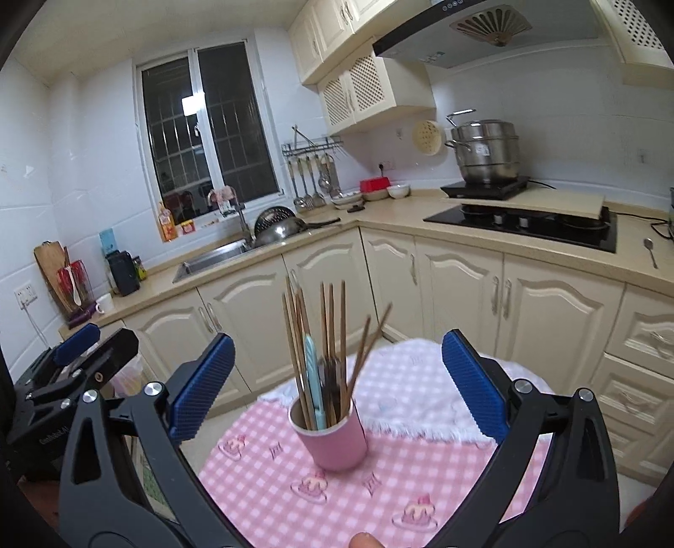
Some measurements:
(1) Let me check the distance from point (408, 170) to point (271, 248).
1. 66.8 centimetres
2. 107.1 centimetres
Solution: 2
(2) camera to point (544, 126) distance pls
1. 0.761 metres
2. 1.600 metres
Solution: 1
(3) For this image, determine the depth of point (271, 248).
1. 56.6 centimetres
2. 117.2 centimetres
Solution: 2
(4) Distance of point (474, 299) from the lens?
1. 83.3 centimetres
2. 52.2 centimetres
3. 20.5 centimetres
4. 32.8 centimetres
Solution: 1
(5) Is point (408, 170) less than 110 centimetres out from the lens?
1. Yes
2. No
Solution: 2
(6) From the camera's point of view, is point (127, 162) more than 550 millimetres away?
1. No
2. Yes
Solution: 2
